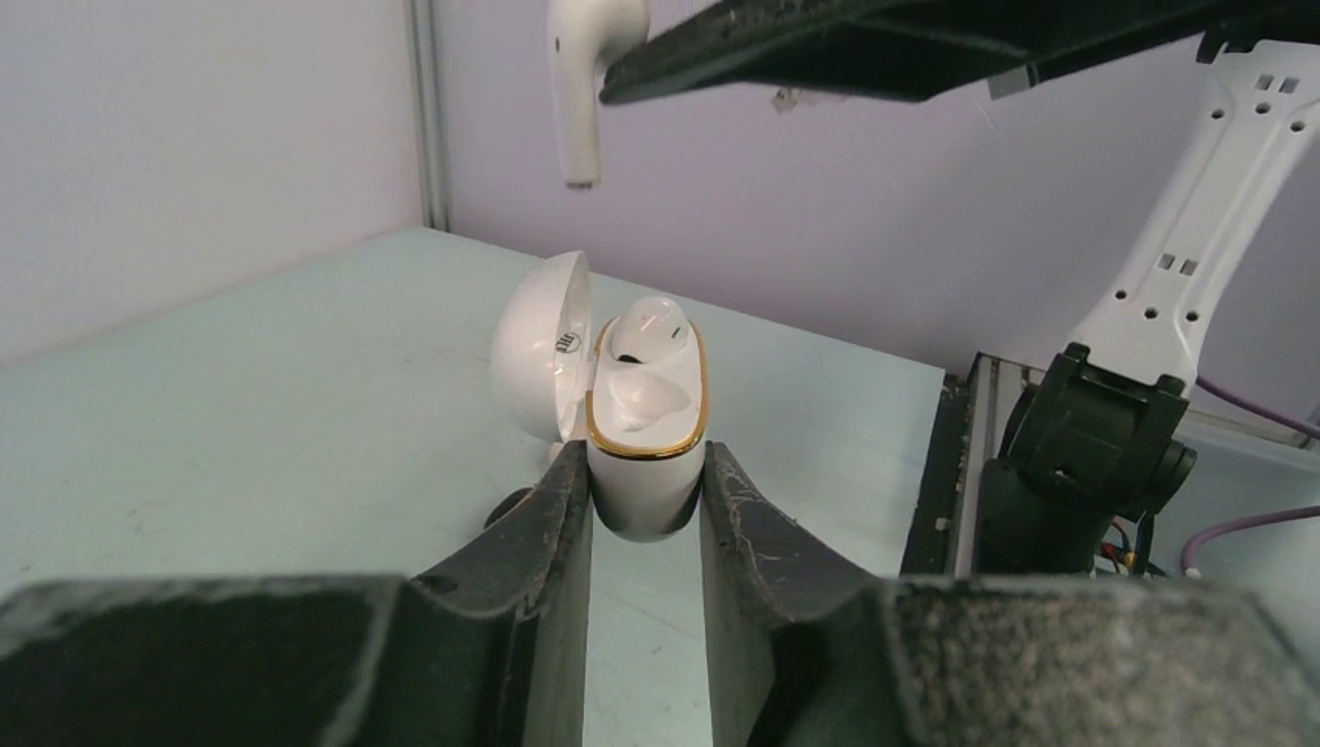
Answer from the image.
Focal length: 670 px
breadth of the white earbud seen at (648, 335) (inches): 0.6
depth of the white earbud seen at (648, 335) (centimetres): 13.8
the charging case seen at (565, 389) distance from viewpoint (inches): 4.7
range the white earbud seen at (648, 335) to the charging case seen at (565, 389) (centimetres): 2.6
